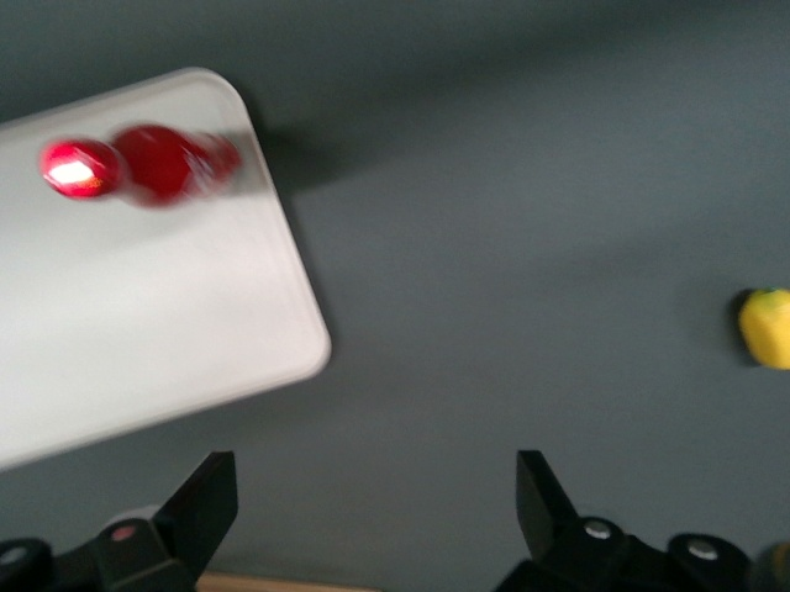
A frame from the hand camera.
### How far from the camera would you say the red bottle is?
~260 mm.

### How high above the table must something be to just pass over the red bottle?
~176 mm.

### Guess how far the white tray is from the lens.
~409 mm.

